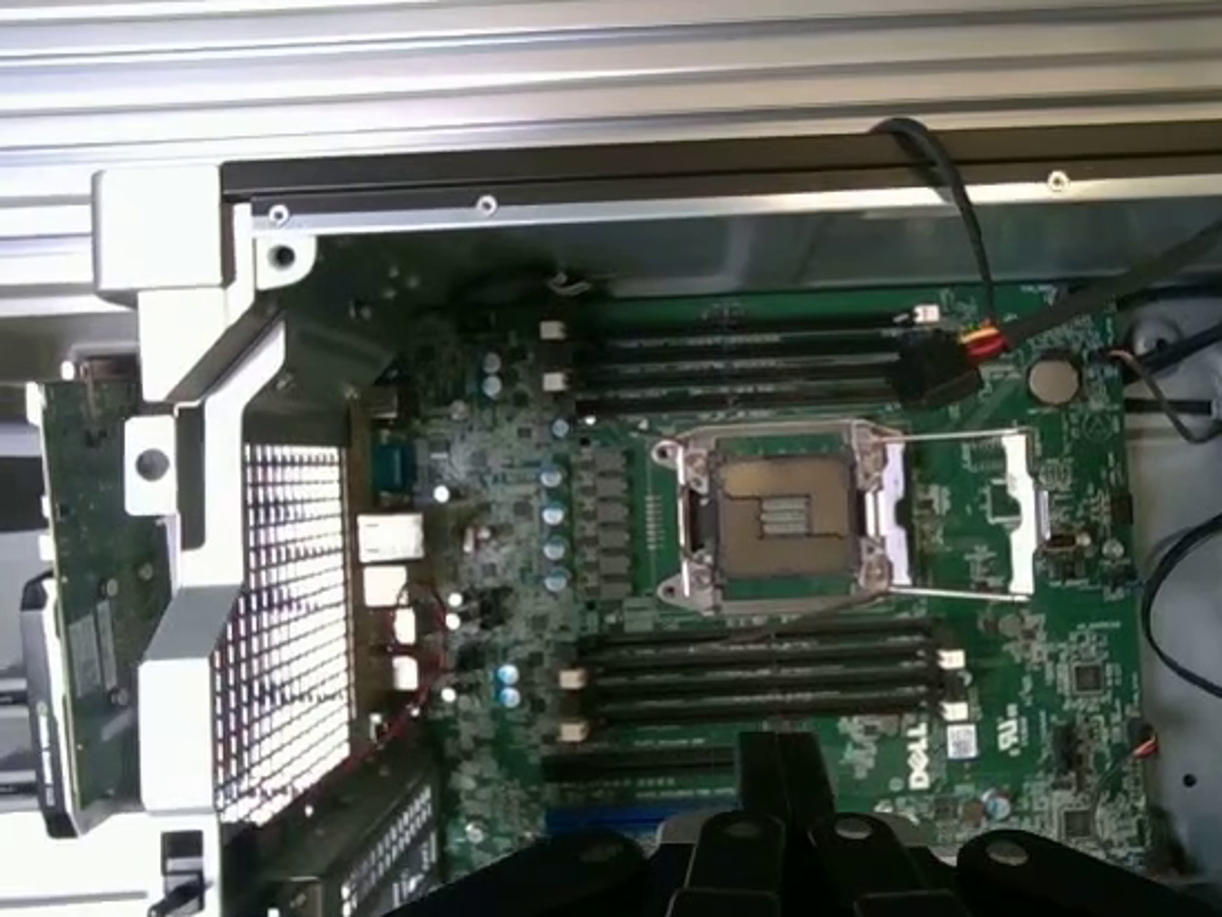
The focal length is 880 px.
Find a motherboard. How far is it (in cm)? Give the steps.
Pixel: (701, 536)
Endpoints: (422, 588), (1134, 572)
Span in the image = √((1134 − 422)² + (588 − 572)²) = 712 px
Actual span ≈ 28.7 cm
Distance from the camera = focal length × actual span / span in the image = 880 × 28.7 / 712 = 35.5 cm
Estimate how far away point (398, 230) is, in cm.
20.9
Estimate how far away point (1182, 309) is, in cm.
37.3
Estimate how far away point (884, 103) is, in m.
0.387
